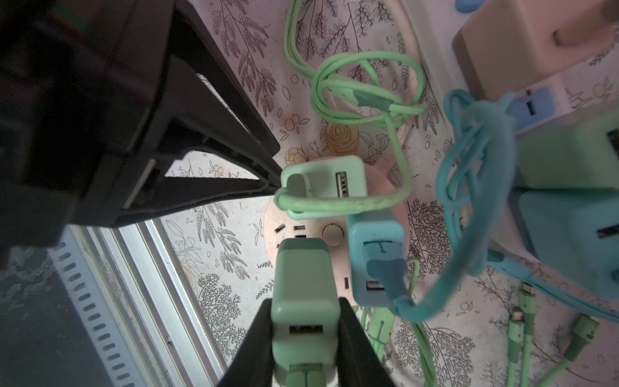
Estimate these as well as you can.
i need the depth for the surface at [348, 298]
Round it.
The depth is 0.15 m.
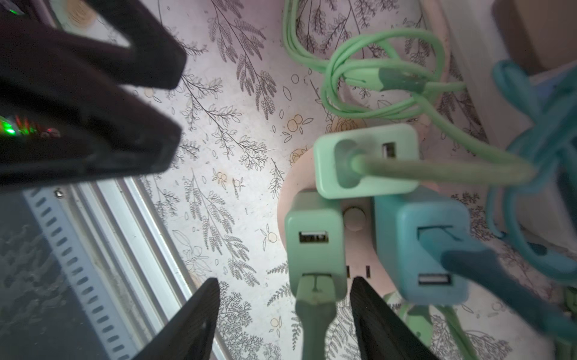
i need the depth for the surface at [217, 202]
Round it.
The depth is 0.18 m.
